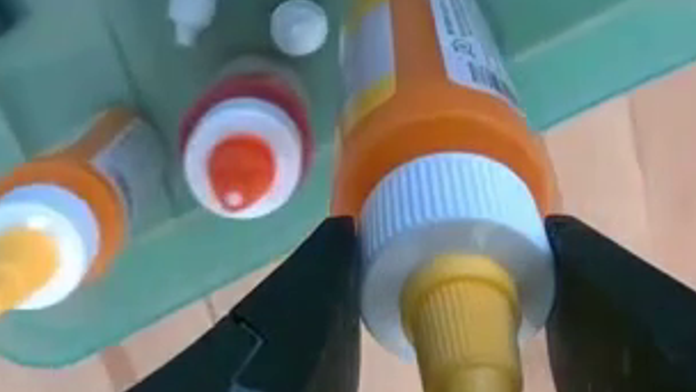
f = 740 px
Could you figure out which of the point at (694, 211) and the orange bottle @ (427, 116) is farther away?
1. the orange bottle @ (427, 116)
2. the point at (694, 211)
2.
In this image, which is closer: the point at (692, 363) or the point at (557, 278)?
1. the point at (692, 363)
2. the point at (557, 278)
1.
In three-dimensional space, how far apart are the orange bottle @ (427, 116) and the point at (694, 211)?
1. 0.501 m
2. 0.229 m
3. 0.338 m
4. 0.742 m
2.
